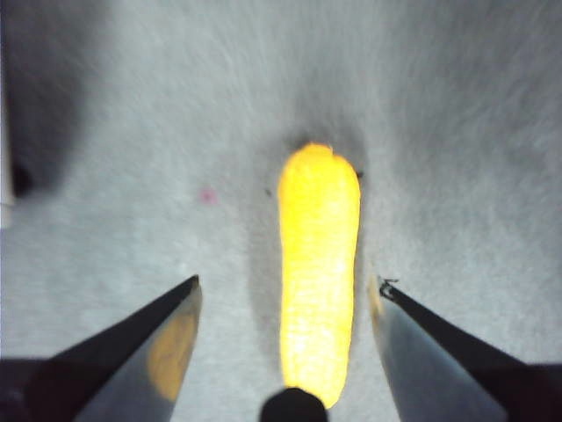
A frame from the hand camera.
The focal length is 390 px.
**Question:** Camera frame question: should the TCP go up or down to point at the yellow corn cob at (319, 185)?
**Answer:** up

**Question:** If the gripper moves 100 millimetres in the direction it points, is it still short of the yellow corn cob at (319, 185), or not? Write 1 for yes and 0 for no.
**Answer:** 0

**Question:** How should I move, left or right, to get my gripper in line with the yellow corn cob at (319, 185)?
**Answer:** right

